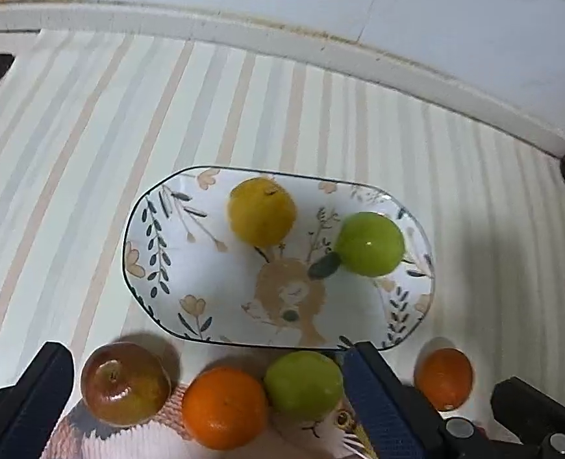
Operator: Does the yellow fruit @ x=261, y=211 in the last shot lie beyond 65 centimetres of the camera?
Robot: No.
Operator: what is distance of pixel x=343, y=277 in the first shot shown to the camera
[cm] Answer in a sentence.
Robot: The depth of pixel x=343, y=277 in the first shot shown is 35.8 centimetres.
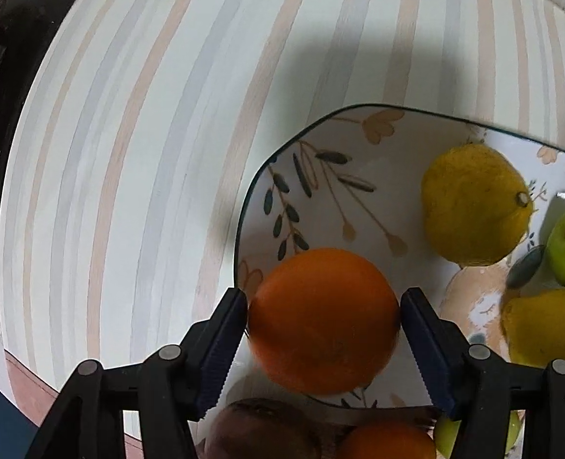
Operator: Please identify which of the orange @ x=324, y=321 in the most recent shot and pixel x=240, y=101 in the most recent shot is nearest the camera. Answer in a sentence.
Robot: Out of the orange @ x=324, y=321 in the most recent shot and pixel x=240, y=101 in the most recent shot, closest to the camera is the orange @ x=324, y=321 in the most recent shot.
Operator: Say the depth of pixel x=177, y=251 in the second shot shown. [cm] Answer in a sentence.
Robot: Looking through the camera, pixel x=177, y=251 in the second shot shown is about 17.0 centimetres away.
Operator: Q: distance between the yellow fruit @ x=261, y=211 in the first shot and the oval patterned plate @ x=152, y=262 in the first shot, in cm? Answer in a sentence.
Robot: distance from the yellow fruit @ x=261, y=211 in the first shot to the oval patterned plate @ x=152, y=262 in the first shot is roughly 10.1 centimetres
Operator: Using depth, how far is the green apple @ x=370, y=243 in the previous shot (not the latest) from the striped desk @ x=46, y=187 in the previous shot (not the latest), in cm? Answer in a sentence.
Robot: The vector from the green apple @ x=370, y=243 in the previous shot (not the latest) to the striped desk @ x=46, y=187 in the previous shot (not the latest) has a length of 30.8 centimetres.
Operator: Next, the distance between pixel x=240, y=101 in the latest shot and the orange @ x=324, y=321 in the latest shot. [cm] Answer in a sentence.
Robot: The straight-line distance between pixel x=240, y=101 in the latest shot and the orange @ x=324, y=321 in the latest shot is 13.1 centimetres.
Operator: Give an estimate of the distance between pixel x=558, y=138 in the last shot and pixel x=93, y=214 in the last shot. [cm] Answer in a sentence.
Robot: Between pixel x=558, y=138 in the last shot and pixel x=93, y=214 in the last shot, the distance is 34.1 centimetres.
